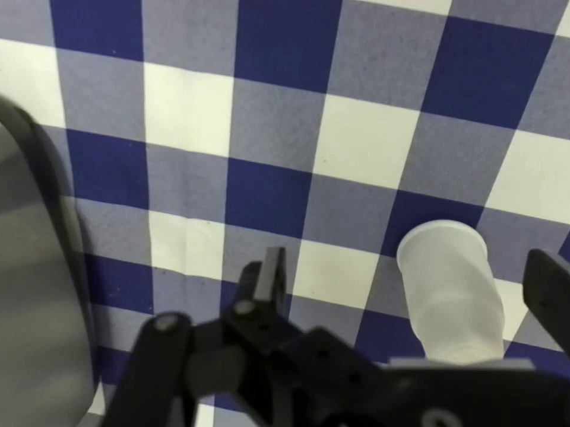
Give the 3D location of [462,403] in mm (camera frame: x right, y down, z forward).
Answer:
(34, 36, 80)

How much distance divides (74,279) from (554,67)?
26.8 cm

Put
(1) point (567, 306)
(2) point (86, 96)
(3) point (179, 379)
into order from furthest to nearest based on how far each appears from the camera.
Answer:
(2) point (86, 96)
(1) point (567, 306)
(3) point (179, 379)

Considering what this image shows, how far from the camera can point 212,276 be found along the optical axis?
264 mm

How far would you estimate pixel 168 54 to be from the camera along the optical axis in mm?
205

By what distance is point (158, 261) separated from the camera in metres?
0.267

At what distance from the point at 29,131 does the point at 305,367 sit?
213mm

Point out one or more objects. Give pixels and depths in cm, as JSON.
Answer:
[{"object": "salt cellar", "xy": [450, 281], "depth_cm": 17.4}]

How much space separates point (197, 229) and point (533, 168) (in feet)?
0.575

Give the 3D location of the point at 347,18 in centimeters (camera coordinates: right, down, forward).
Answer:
(2.6, -8.1, 18.0)

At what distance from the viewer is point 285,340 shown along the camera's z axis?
4.01 inches

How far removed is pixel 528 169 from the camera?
0.193 meters

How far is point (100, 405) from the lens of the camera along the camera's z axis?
35.2 centimetres

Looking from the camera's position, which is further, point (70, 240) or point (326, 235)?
point (70, 240)

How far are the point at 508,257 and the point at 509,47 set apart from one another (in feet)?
0.341

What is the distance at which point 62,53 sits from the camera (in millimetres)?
216

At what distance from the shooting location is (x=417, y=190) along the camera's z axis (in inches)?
8.25

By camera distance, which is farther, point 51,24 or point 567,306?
point 51,24
